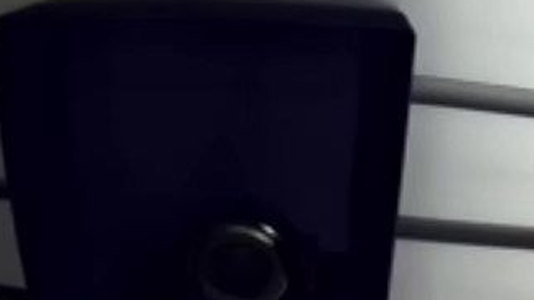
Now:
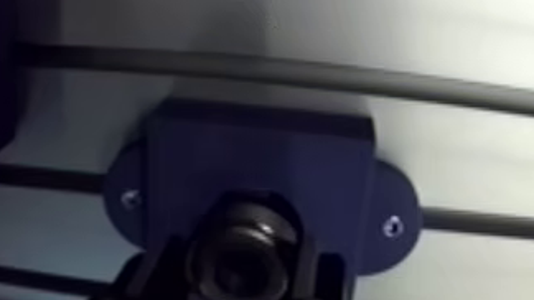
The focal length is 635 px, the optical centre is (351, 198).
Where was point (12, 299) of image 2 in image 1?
out of view
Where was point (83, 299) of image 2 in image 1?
out of view
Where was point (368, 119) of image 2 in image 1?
out of view
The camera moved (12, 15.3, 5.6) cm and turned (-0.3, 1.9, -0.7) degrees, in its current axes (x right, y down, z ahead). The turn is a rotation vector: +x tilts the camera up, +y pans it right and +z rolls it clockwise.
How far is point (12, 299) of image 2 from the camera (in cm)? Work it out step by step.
Match in image 1: out of view, so can't triangulate
Estimated depth ≈ 25.6 cm
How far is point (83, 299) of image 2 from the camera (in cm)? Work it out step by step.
Match in image 1: out of view, so can't triangulate
Estimated depth ≈ 25.2 cm
